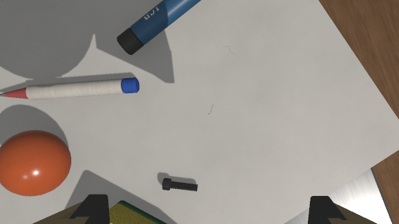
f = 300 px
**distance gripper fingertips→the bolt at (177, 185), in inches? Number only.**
4.0

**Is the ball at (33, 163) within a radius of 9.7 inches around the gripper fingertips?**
yes

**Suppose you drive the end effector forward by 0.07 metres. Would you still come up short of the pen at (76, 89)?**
yes

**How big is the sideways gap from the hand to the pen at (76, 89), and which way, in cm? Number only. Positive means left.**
8.5

